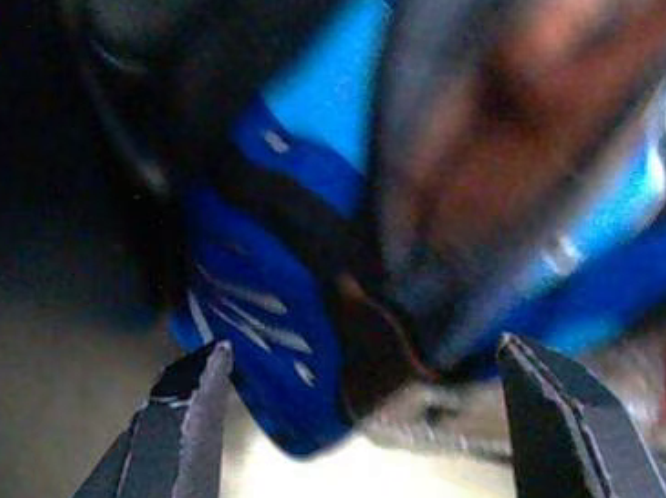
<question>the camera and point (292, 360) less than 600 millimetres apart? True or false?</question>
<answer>true</answer>
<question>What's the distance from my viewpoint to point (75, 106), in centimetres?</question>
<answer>23.0 centimetres</answer>
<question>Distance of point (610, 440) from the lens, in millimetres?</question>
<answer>83 millimetres</answer>
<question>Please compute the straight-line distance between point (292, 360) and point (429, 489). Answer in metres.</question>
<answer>0.481 metres</answer>
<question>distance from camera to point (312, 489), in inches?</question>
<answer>27.1 inches</answer>
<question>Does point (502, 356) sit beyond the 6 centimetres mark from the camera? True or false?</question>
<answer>true</answer>
